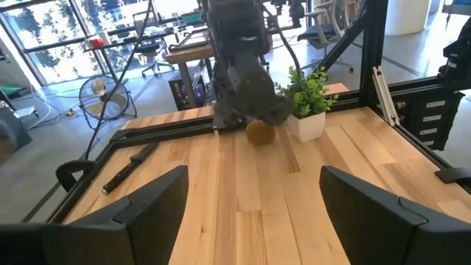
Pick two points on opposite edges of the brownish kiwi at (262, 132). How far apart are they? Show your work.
True span ≈ 7.0 cm
Endpoints: (246, 132), (274, 132)
Span in the image = 274 − 246 = 28 px
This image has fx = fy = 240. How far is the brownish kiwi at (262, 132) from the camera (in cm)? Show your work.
Depth = focal length × true span / span in the image = 240 × 7.0 / 28 = 60.0 cm
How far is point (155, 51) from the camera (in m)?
3.727
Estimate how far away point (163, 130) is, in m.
0.707
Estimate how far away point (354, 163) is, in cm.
46.1
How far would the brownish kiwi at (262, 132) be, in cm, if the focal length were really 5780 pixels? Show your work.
Depth = focal length × true span / span in the image = 5780 × 7.0 / 28 = 1445.0 cm
